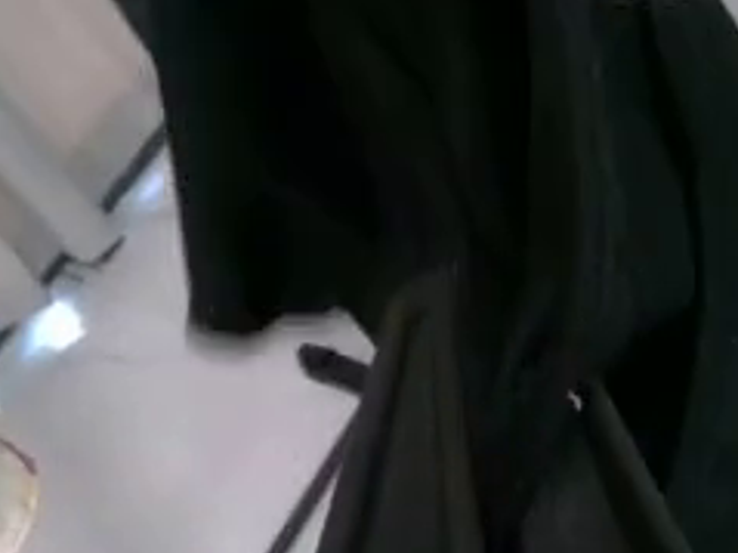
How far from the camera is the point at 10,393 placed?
1.498 metres

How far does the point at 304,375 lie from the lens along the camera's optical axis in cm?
130.5

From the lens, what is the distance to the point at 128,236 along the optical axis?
159.7cm

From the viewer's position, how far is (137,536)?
124.9cm

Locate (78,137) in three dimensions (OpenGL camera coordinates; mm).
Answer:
(-450, 214, -1572)

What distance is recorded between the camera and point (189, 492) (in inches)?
49.54

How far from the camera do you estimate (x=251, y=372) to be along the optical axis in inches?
53.17

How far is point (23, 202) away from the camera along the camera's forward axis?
148.1cm

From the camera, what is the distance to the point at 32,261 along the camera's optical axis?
1.546 m

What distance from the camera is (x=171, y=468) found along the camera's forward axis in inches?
50.92

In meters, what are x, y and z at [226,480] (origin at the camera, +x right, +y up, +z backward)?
(-0.177, -0.256, -1.246)
